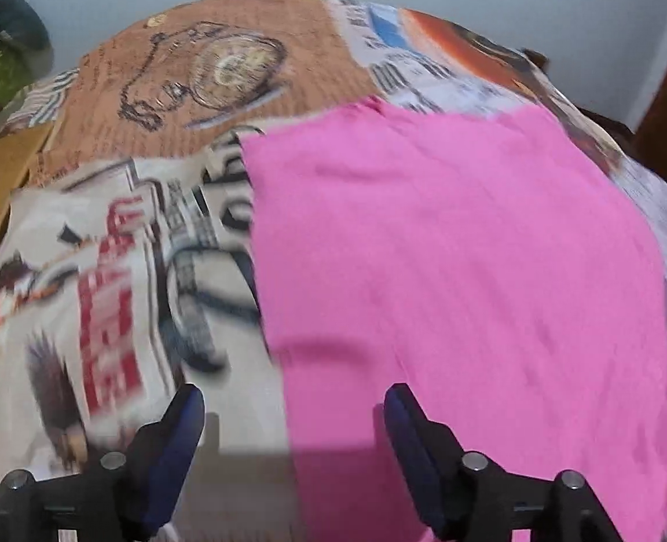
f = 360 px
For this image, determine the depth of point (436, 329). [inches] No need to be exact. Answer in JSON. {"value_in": 6}
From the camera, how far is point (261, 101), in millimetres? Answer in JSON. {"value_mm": 366}
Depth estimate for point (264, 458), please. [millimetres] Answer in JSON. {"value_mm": 133}
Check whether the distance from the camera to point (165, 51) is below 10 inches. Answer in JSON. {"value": false}
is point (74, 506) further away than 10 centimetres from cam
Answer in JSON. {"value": false}
